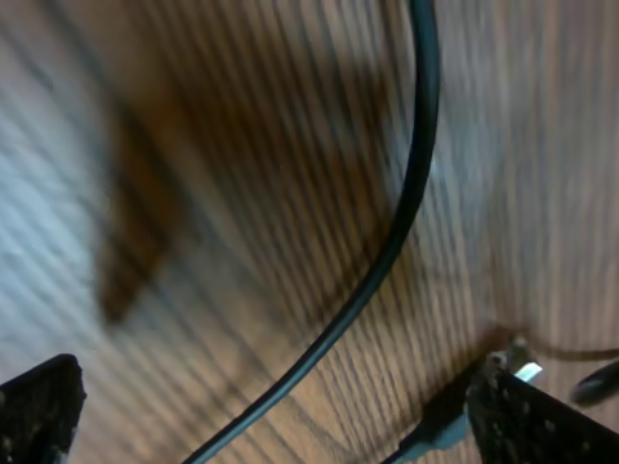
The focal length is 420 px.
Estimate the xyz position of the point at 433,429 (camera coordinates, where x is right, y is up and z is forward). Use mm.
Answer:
(41, -66, 141)

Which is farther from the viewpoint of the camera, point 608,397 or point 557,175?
point 608,397

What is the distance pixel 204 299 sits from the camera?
0.338 feet

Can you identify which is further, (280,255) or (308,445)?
(308,445)

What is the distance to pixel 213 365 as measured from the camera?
11.4cm

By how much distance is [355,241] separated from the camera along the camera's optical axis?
10.2 cm

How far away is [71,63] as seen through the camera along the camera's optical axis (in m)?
0.074

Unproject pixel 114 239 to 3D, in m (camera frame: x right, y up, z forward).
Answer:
(-0.044, -0.002, 0.091)

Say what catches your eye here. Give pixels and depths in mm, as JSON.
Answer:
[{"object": "table", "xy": [23, 193], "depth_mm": 83}]

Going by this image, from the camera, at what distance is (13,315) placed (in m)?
0.097

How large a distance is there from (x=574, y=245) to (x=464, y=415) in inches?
2.56

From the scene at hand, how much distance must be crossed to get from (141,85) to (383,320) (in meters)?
0.082

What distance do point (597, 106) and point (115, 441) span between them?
154mm

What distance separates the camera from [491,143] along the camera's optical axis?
0.311ft

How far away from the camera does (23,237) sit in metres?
0.088

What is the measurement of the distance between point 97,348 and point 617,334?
0.150 meters

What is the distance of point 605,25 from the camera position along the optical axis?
0.283 feet

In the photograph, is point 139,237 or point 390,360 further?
point 390,360
